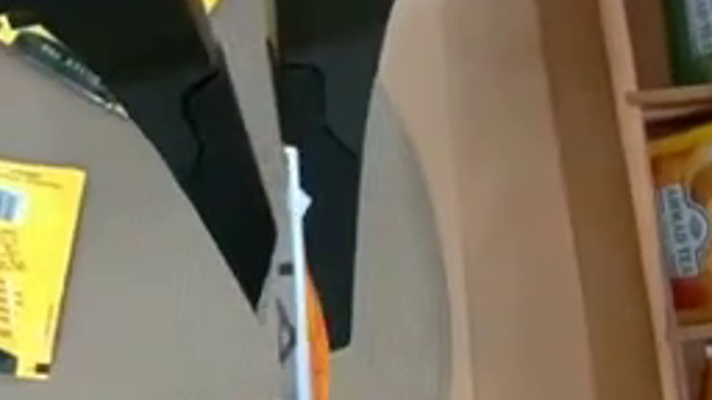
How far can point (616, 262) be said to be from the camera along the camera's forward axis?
317mm

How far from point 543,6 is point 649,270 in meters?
0.114

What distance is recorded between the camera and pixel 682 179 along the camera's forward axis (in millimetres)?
324

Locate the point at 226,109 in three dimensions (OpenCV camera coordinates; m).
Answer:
(-0.020, -0.013, 0.137)

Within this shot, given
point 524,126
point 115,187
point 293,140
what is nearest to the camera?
point 293,140

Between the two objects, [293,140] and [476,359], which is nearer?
[293,140]

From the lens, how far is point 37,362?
11.94 inches

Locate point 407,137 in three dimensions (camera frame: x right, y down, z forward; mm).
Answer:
(18, -22, 344)

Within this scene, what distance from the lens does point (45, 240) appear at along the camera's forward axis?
1.015 feet

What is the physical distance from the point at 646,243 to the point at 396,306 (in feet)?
0.286

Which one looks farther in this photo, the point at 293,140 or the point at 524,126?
the point at 524,126

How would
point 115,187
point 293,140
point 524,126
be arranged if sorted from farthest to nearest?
point 524,126 → point 115,187 → point 293,140

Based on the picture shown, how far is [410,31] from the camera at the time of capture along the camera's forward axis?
35.2 centimetres

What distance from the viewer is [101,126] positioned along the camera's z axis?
0.326m

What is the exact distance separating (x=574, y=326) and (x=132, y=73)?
9.68 inches

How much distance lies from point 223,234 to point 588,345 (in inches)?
8.89

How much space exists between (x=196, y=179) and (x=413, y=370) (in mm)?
202

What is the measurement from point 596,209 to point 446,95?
69 mm

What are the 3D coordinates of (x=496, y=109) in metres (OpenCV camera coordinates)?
(0.051, -0.033, 0.351)

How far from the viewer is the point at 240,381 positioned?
316 millimetres

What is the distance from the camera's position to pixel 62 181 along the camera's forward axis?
316 millimetres

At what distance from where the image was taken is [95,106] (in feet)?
1.072
